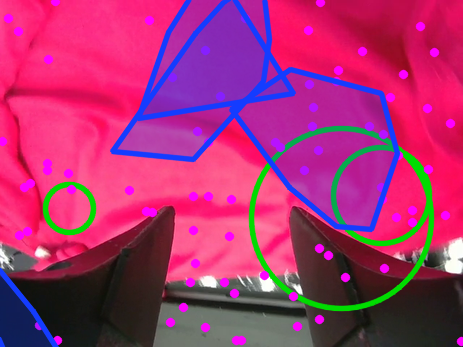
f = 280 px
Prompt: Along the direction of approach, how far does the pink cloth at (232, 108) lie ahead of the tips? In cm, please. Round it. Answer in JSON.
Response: {"result_cm": 10}

